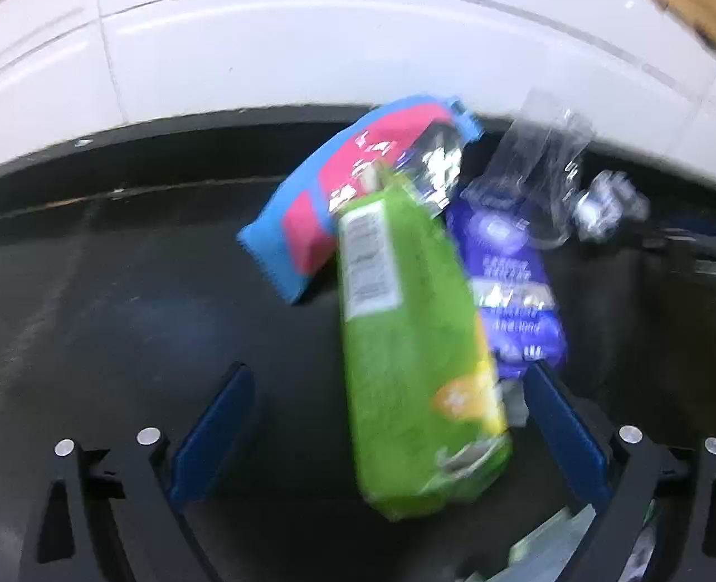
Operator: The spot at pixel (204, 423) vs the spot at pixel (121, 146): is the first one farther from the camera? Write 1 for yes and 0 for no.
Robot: 0
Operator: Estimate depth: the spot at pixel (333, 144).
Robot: Around 154 mm.
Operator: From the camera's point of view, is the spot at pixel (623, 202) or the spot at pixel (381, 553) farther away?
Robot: The spot at pixel (623, 202).
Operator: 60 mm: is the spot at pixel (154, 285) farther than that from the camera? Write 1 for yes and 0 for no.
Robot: 1
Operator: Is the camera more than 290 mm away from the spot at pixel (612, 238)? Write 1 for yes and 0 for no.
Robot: 0
